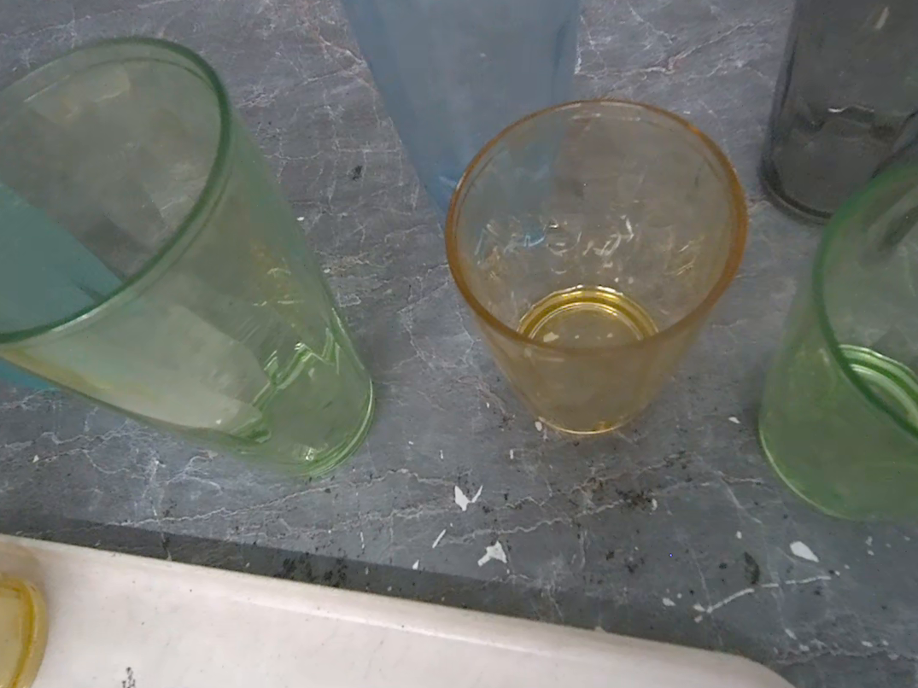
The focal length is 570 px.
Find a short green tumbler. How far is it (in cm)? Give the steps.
Pixel: (182, 241)
Edge pixels: (100, 402), (229, 105)
Apparent span = √((229 - 100)² + (402 - 105)²) = 324 px
Physical span ≈ 7.2 cm
Distance = focal length · physical span / apparent span = 570 · 7.2 / 324 = 12.7 cm
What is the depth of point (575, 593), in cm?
21.1
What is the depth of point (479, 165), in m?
0.173
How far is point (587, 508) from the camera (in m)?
0.221
